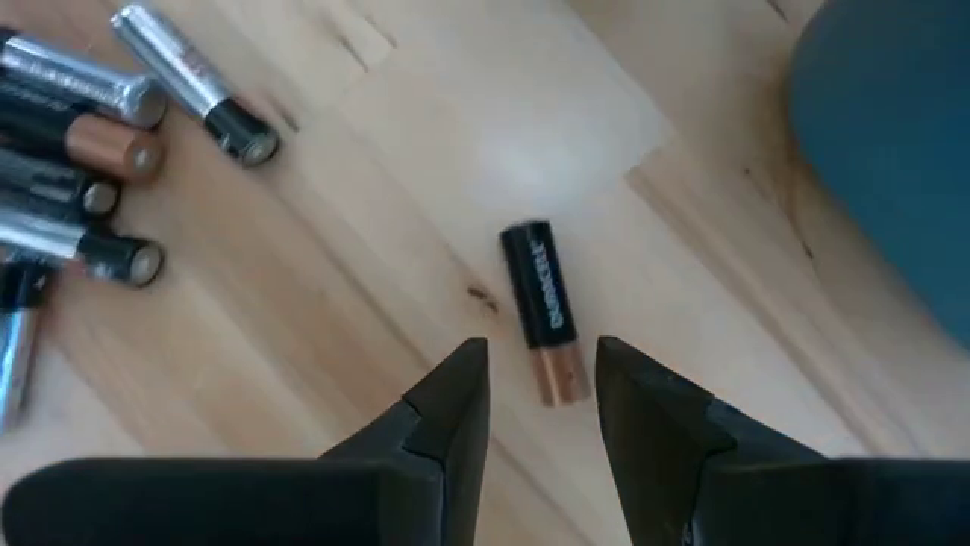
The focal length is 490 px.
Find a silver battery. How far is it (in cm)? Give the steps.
Location: (162, 50)
Endpoints: (154, 72), (187, 41)
Span in pixels = √((187 - 154)² + (72 - 41)²) = 45 px
True span ≈ 1.2 cm
Distance = focal length · true span / span in pixels = 490 · 1.2 / 45 = 13.1 cm
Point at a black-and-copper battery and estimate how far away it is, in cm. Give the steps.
Location: (531, 255)
Endpoints: (523, 224), (568, 403)
Span in pixels = √((568 - 523)² + (403 - 224)²) = 185 px
True span ≈ 4.8 cm
Distance = focal length · true span / span in pixels = 490 · 4.8 / 185 = 12.7 cm
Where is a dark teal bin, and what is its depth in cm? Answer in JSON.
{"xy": [881, 69], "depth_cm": 8.8}
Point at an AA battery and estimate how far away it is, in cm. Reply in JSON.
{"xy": [79, 190], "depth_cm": 12.7}
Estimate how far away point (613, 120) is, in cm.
13.8
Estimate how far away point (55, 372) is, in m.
0.138
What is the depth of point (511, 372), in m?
0.137
